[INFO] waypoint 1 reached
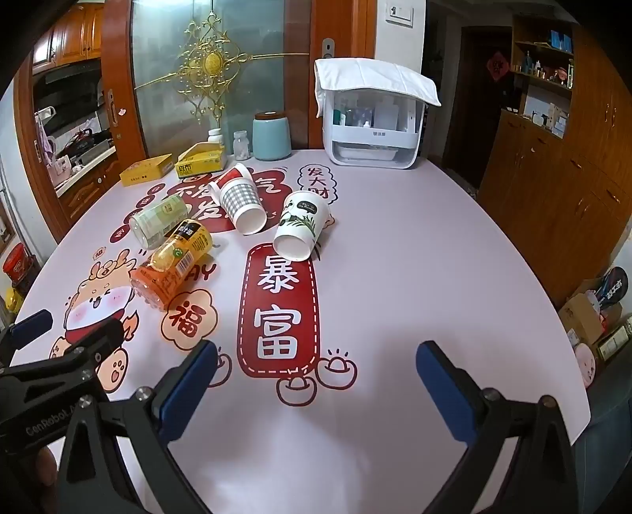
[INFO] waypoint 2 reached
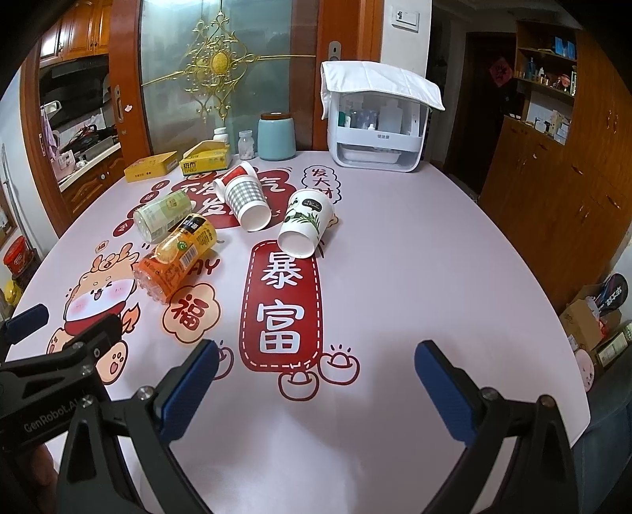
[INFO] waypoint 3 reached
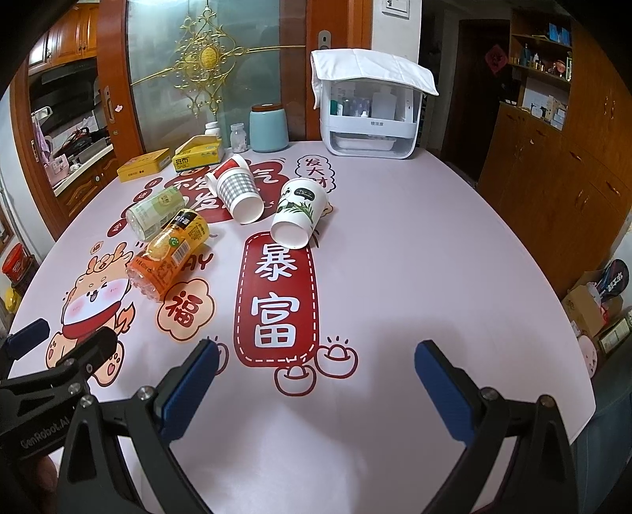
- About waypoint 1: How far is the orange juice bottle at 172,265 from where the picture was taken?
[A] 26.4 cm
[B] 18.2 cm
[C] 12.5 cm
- [A]
